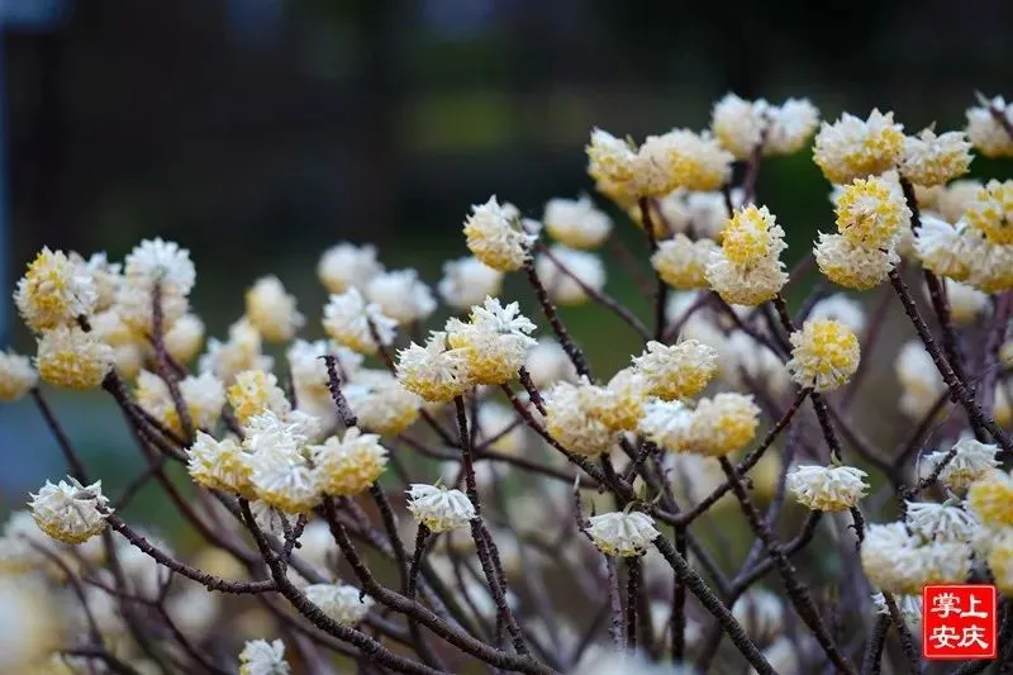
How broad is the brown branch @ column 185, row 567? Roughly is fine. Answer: That'd be about 7 millimetres.
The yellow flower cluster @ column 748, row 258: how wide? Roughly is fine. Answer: 43 millimetres
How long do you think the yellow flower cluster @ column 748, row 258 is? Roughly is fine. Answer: That's around 62 millimetres.
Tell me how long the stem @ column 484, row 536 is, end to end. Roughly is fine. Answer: Around 165 millimetres long.
